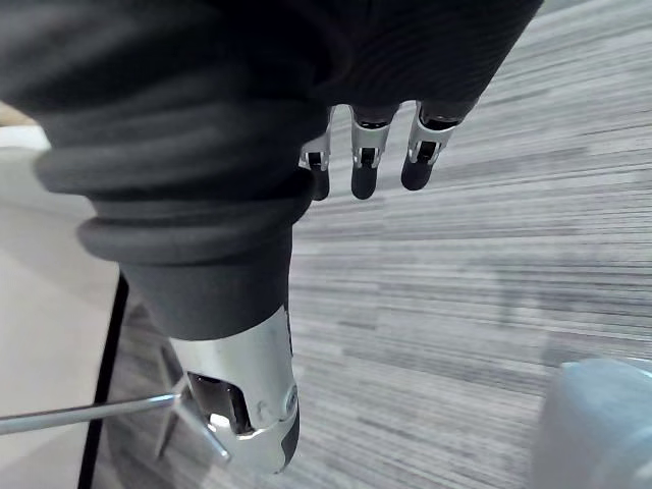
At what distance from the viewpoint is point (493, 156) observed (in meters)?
0.558

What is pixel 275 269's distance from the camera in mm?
69

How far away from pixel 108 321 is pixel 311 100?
4.669ft

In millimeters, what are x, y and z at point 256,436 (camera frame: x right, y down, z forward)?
(-16, 48, 81)

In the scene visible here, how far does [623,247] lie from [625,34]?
14.00 inches

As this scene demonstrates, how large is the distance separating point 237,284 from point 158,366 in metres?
1.159

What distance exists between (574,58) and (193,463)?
49.58 inches

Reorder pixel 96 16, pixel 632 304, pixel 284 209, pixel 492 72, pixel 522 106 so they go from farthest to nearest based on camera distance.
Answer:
pixel 522 106
pixel 632 304
pixel 492 72
pixel 284 209
pixel 96 16

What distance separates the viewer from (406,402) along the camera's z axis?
1.828 ft

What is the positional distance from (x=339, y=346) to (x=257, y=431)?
1.991 ft

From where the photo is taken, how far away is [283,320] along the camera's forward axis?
0.262ft

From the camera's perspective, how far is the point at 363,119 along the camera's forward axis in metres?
0.137

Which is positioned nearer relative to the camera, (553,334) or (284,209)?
(284,209)

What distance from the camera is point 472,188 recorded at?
567mm

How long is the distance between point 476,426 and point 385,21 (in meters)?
0.582

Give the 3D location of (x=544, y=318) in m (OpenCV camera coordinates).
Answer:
(0.344, 0.095, 0.464)

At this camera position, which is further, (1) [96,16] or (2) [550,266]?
(2) [550,266]

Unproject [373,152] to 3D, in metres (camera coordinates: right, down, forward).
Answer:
(0.030, -0.057, 0.168)

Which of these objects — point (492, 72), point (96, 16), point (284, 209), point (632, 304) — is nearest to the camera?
point (96, 16)

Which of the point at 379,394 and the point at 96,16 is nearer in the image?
the point at 96,16

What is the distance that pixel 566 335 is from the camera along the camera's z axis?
0.443 m

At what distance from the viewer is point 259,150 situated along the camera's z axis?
51 mm

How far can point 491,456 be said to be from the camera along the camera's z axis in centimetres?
46.3
